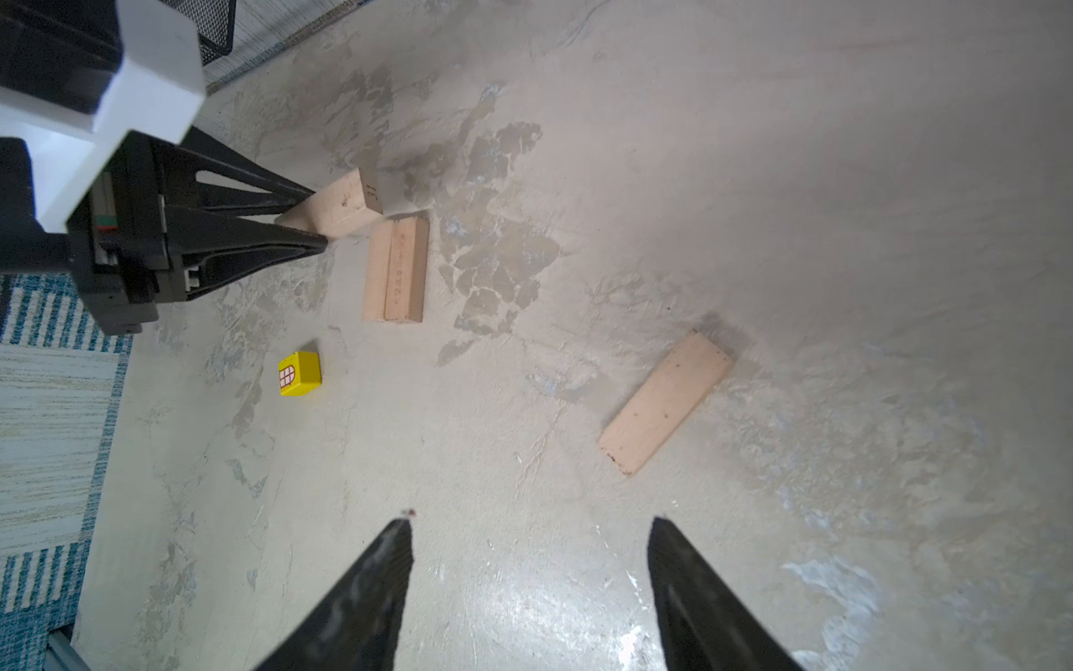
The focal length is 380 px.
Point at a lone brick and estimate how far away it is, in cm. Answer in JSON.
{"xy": [665, 400], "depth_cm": 18.7}
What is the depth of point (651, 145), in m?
0.225
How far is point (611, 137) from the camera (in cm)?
23.8
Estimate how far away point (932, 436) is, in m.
0.153
